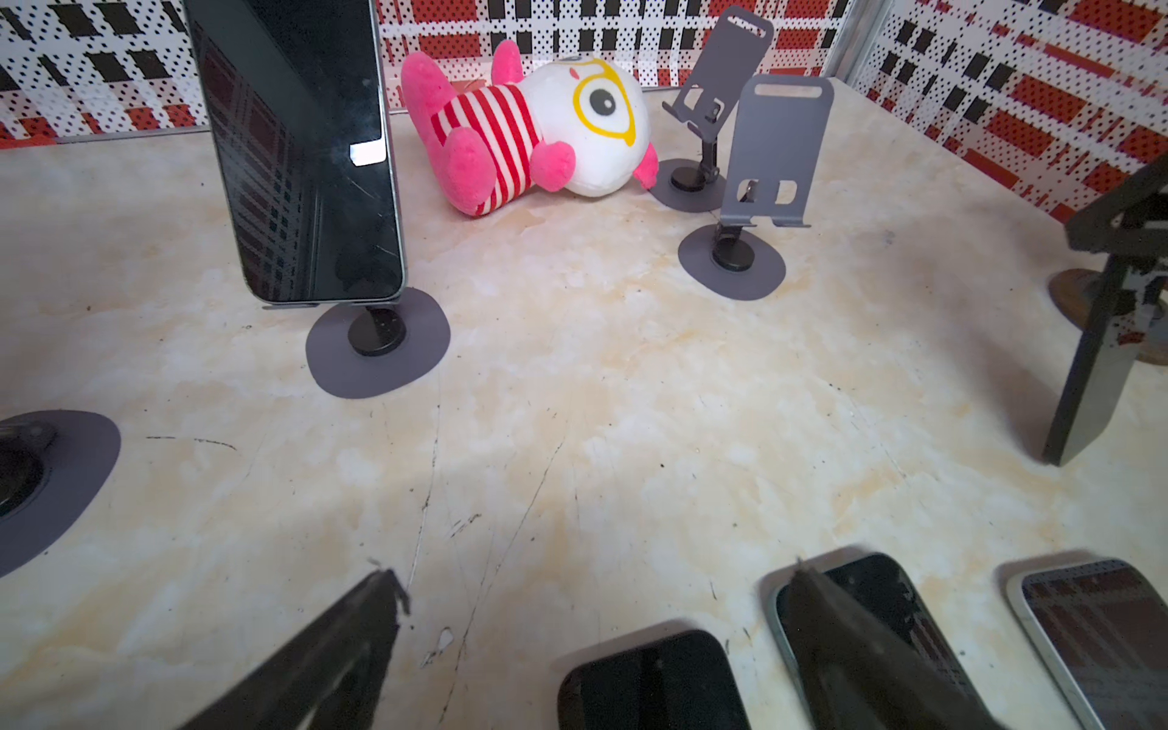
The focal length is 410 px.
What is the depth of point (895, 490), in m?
0.230
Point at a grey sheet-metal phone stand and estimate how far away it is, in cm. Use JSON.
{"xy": [691, 186], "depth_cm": 38.0}
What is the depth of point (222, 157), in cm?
17.9
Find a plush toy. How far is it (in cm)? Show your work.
Location: (553, 130)
Opposite edges: (421, 138), (643, 102)
Size in pixels = √((643 - 421)² + (138 - 102)²) = 225 px
Physical size ≈ 17.6 cm
Depth = focal length · physical size / size in pixels = 410 · 17.6 / 225 = 32.1 cm
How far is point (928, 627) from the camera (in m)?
0.181
